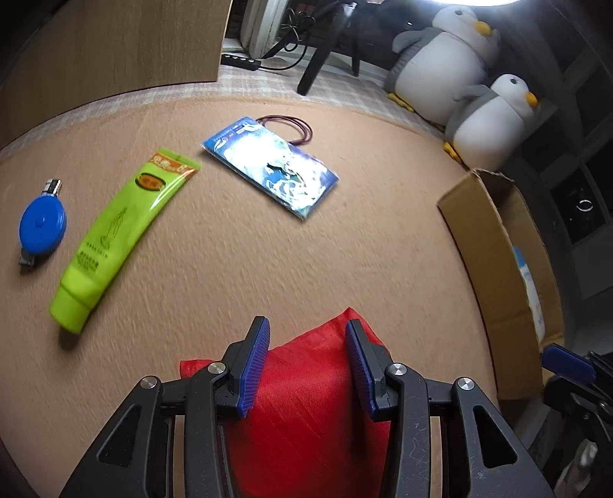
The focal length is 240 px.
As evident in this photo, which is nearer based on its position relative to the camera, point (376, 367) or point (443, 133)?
point (376, 367)

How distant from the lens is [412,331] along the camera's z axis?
166 mm

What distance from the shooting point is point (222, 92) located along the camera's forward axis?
21.2 centimetres

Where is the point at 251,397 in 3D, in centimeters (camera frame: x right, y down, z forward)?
(-2.1, 5.1, 7.7)

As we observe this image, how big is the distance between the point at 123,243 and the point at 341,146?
0.212 m

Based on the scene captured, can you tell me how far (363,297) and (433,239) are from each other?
11.0cm

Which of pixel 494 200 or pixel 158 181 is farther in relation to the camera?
pixel 494 200

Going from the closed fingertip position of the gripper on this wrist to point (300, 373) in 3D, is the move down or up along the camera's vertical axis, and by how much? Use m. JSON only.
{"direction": "down", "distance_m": 0.019}

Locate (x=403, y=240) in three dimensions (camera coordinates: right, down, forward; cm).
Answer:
(8.4, -1.8, 19.7)

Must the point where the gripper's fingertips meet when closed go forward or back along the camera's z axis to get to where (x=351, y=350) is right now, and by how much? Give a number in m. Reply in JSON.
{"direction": "back", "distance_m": 0.028}

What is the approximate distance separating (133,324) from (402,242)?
21.4 cm

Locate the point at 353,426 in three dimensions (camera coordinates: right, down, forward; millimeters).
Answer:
(22, 80, 93)

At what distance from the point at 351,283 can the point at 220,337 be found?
0.095m

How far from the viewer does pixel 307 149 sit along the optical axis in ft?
0.668

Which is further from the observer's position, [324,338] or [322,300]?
[322,300]

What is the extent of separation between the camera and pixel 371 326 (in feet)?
0.516

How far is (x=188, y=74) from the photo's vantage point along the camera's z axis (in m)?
0.194

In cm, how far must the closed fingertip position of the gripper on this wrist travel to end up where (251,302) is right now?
3.7

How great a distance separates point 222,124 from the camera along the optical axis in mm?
187

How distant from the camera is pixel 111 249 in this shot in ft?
0.354

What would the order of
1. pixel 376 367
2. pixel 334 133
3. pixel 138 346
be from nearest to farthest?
pixel 376 367 → pixel 138 346 → pixel 334 133

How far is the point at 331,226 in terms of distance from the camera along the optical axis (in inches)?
6.99

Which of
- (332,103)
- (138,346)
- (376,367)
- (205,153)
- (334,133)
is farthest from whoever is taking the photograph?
(332,103)

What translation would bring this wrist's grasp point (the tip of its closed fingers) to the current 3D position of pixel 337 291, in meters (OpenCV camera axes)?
(0.020, -0.014, 0.029)

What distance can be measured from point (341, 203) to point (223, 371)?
0.156 m

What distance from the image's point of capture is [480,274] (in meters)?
0.195

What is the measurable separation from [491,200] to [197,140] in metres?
0.275
